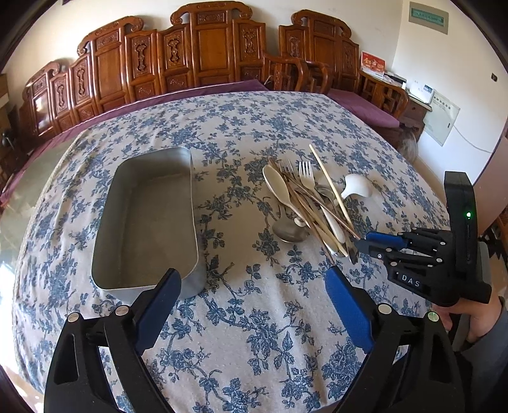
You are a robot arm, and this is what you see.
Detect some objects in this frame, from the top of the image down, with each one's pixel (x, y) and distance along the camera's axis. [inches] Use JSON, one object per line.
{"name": "purple seat cushion", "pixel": [253, 85], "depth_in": 39.3}
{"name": "purple seat cushion", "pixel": [371, 115], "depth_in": 33.6}
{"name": "metal fork", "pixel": [286, 166], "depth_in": 13.2}
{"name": "metal fork", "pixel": [305, 170], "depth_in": 13.0}
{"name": "wooden chopstick", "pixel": [298, 204], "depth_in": 10.7}
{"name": "metal spoon", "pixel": [284, 228], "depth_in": 10.0}
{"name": "gray metal tray", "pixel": [146, 229], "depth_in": 9.5}

